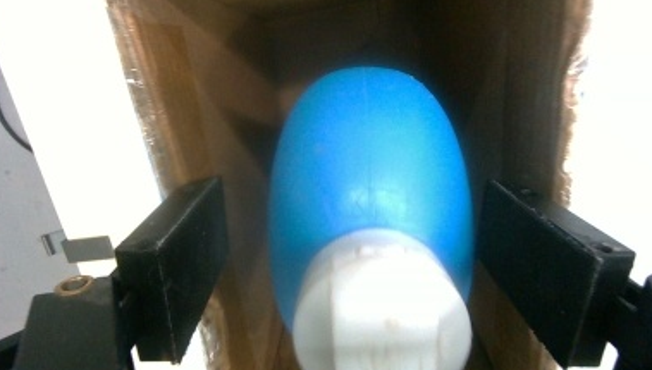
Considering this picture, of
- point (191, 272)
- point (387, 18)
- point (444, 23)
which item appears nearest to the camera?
point (191, 272)

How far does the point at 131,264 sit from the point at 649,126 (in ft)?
0.971

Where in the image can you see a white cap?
(381,319)

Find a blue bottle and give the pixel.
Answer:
(372, 197)

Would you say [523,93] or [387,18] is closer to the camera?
[523,93]

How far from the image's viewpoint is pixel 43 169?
0.936 feet

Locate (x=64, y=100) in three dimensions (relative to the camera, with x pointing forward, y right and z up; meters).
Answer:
(0.266, -0.193, 0.062)

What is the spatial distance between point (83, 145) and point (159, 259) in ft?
0.875

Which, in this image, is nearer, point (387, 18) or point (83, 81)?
point (387, 18)

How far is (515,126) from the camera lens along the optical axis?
105 mm

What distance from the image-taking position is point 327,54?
23.0 cm

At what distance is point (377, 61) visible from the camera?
0.753 feet

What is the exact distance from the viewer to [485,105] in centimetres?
12.5

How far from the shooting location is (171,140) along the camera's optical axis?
0.093 m

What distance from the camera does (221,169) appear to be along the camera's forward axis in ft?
0.369

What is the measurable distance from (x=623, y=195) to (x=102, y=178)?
37.1 cm

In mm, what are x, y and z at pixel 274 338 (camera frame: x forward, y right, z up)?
(159, -22, -66)

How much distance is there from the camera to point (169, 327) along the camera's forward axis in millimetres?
67

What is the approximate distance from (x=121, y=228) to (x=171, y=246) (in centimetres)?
26.6
